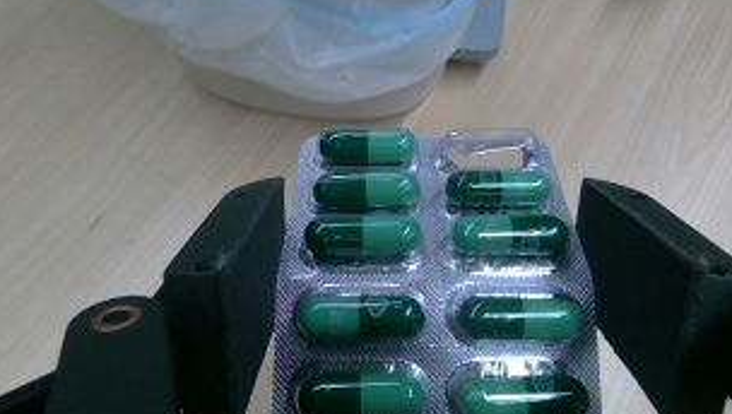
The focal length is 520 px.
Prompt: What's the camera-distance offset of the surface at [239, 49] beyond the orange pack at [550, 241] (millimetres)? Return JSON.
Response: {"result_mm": null}

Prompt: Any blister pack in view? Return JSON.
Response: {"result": true}

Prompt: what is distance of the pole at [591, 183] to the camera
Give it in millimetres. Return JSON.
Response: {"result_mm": null}

